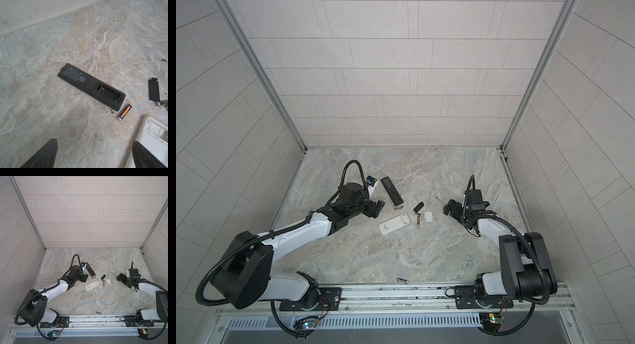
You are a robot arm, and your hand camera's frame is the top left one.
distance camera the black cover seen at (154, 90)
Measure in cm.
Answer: 21.7
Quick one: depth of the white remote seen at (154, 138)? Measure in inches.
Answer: 6.3
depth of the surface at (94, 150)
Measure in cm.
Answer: 17.9
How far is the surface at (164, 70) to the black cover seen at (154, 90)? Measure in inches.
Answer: 2.9
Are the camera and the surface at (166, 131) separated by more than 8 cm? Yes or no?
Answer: Yes.
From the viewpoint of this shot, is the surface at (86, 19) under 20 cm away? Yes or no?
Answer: No.
